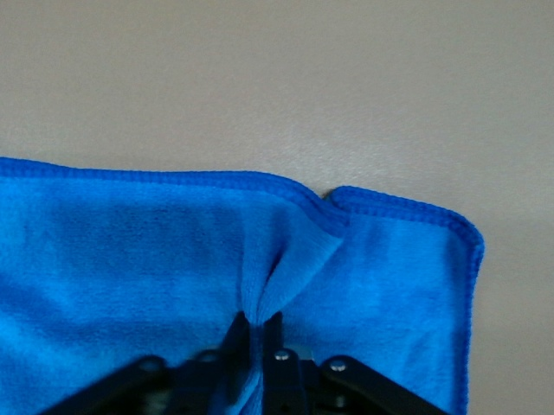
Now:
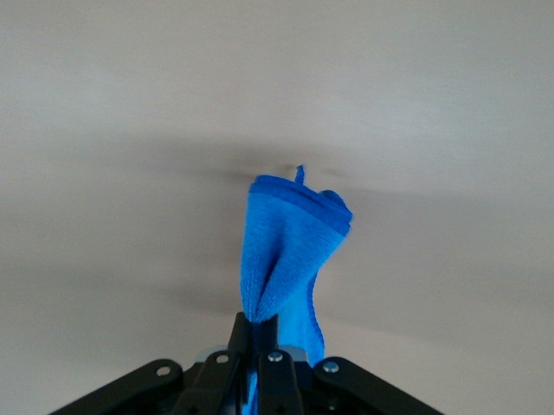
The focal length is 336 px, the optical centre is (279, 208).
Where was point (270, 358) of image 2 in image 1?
on the gripper
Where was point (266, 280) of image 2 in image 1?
moved
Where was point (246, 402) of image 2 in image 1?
on the gripper
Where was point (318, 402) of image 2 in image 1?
on the gripper
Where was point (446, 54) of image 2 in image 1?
out of view
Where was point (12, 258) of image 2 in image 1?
out of view
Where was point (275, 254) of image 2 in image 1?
moved
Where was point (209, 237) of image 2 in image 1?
out of view
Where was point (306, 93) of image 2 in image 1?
out of view
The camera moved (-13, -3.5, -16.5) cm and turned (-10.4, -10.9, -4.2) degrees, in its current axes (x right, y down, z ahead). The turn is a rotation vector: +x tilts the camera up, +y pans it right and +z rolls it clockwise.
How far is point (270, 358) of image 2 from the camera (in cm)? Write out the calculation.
In image 1: it moves with the camera, so can't triangulate
Depth ≈ 11.6 cm
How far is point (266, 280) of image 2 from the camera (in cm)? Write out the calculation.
In image 1: it moved, so can't triangulate
Depth ≈ 14.8 cm
